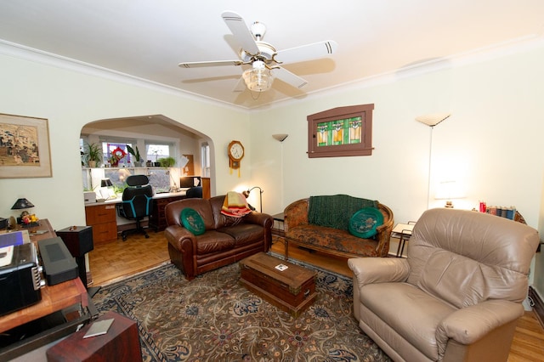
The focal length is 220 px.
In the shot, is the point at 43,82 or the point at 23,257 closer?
the point at 23,257

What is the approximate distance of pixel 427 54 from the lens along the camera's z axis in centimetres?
254

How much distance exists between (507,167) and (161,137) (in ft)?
20.4

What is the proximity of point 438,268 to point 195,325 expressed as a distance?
2.16 meters

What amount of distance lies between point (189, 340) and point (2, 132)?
2.77 metres

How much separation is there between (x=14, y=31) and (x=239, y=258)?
336 centimetres

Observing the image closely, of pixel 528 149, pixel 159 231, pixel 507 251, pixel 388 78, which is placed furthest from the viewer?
pixel 159 231

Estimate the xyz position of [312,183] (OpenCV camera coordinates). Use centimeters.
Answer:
(73, 5, 398)

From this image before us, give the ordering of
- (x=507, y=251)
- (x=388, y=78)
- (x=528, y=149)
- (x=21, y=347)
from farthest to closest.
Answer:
1. (x=388, y=78)
2. (x=528, y=149)
3. (x=507, y=251)
4. (x=21, y=347)

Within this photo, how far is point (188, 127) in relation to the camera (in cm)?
387

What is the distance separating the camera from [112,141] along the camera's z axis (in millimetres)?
4816

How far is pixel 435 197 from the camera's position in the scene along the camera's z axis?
2.59 metres

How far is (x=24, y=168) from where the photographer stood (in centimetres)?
236

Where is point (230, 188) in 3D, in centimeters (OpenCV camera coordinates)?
(-87, 15, 461)

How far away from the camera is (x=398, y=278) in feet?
6.42

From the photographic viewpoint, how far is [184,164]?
19.1 ft

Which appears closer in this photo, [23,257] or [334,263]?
[23,257]

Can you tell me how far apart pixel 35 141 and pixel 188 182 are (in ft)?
10.8

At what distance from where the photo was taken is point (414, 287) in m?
1.88

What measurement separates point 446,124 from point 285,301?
285 centimetres

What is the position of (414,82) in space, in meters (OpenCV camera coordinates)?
(1.90, -1.32, 2.92)

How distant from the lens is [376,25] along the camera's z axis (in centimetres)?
197

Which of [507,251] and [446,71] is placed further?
[446,71]
